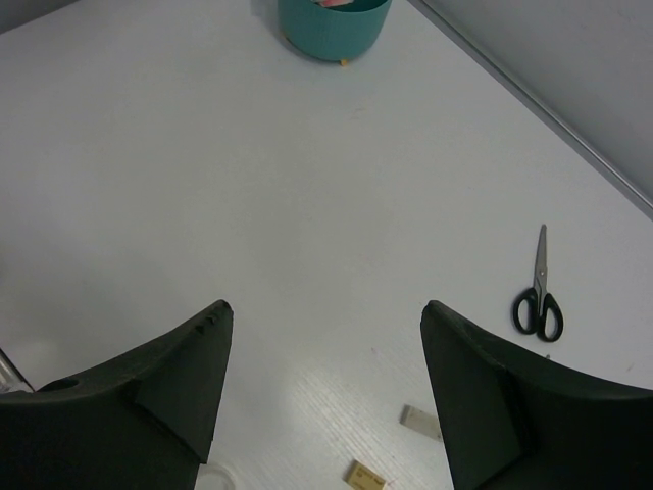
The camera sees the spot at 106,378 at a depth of 7.8 cm.
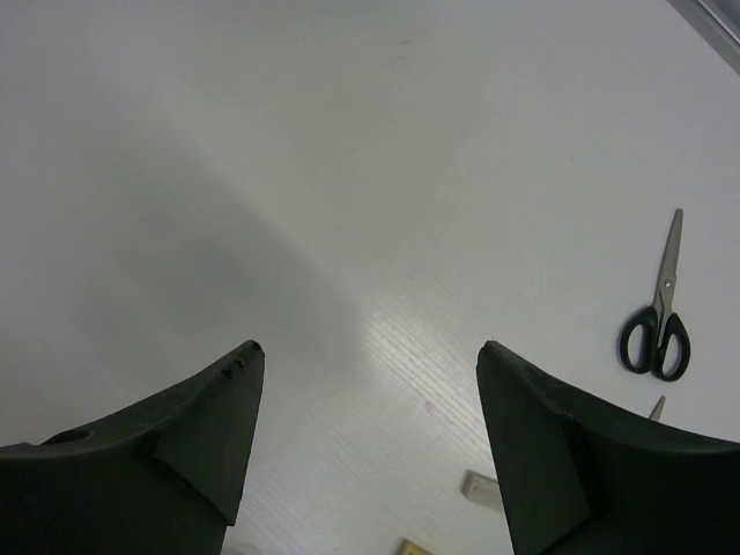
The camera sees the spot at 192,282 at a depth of 36.7 cm.
